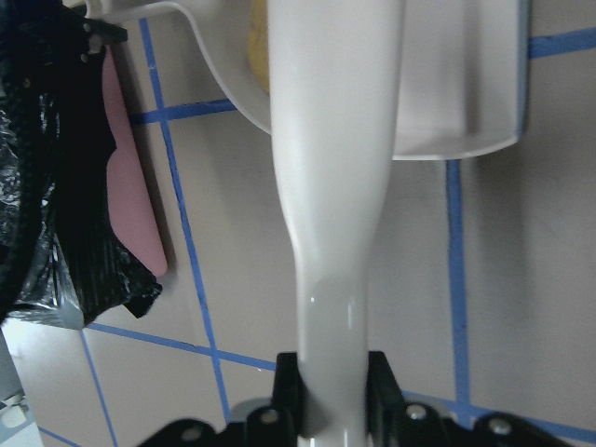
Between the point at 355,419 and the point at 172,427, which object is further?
the point at 355,419

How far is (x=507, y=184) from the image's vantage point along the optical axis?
25.0 centimetres

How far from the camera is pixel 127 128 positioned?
0.39 meters

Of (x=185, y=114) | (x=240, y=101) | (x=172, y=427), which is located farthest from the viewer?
(x=185, y=114)

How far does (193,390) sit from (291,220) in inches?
15.80

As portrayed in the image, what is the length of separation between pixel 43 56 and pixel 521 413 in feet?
1.23

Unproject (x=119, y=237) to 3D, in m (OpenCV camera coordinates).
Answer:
(-0.161, 0.015, 0.376)

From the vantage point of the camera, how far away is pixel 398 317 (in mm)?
314

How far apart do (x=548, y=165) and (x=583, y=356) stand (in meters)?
0.12

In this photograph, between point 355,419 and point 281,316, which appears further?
point 281,316

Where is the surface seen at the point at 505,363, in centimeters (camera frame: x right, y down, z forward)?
(13.3, 9.4, 28.3)

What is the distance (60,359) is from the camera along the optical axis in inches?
24.23

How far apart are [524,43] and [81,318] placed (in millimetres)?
355

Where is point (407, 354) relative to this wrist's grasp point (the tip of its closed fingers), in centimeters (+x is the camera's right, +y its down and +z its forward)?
(6.6, 3.9, 16.0)

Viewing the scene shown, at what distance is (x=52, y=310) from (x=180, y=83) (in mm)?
215

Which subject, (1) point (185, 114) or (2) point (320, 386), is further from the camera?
(1) point (185, 114)

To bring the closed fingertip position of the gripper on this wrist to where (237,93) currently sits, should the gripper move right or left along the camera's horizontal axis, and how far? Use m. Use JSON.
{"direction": "left", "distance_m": 0.049}

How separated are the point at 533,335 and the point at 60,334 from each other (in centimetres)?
58.3

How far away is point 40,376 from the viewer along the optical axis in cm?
67.2

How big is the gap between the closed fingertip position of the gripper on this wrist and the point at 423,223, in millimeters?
152

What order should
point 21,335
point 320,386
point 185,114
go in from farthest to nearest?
1. point 21,335
2. point 185,114
3. point 320,386

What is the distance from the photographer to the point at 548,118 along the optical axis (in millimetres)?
229

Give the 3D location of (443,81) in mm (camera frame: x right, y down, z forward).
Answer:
(81, -81, 249)

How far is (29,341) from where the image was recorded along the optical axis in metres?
0.65

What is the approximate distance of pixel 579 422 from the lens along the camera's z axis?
268 millimetres

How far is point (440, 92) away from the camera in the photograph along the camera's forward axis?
9.93 inches

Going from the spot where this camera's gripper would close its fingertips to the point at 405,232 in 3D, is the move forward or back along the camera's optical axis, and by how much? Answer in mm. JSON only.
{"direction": "forward", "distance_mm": 131}
